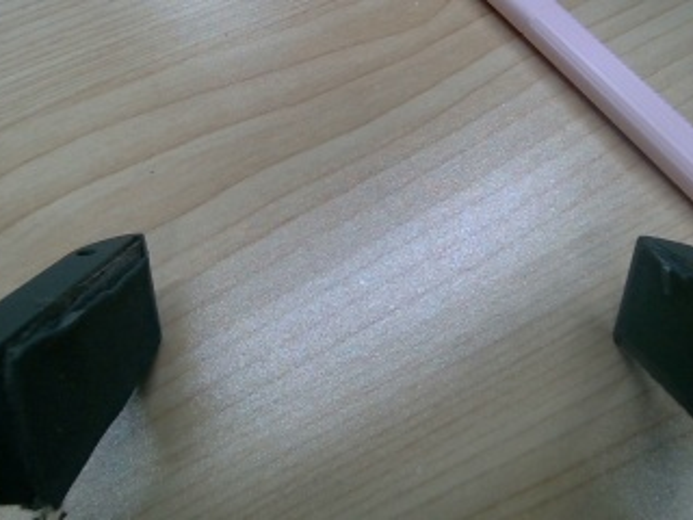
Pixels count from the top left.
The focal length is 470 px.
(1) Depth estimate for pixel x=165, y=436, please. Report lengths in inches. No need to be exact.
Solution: Approx. 4 in
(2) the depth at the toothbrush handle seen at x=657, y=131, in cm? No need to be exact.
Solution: Approx. 11 cm
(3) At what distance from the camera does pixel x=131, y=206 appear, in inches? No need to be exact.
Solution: Approx. 4 in
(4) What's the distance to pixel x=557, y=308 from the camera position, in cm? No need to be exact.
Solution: Approx. 10 cm
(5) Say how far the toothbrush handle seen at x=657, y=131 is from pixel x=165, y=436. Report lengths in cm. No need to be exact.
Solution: Approx. 13 cm
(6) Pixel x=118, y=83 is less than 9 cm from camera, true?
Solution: No
